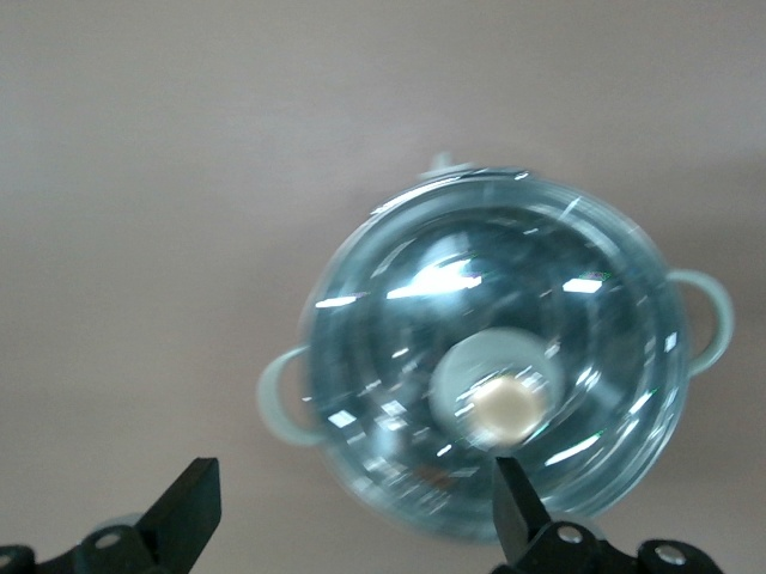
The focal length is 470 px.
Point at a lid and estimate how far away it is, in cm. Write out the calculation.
Pixel: (498, 361)
Edge pixels: (312, 395), (680, 305)
Apparent size = sqrt((680 - 312)^2 + (395 - 305)^2) = 379 px
True size ≈ 23.8 cm
Depth = focal length * true size / apparent size = 470 * 23.8 / 379 = 29.5 cm
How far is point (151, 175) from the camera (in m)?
0.42
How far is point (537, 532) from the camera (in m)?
0.11
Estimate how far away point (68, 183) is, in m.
0.43
